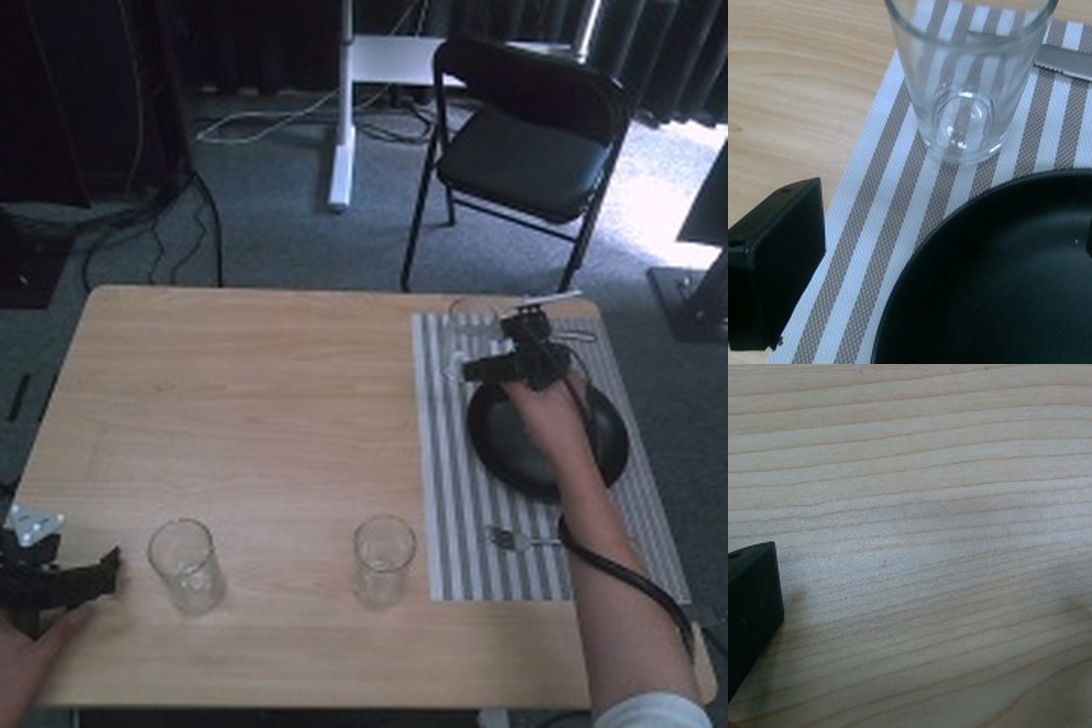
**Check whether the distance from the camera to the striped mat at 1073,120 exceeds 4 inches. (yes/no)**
yes

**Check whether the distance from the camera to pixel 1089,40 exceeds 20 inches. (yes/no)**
no

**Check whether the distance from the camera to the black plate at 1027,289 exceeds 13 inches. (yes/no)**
no

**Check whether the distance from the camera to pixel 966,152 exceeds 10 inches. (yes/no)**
no

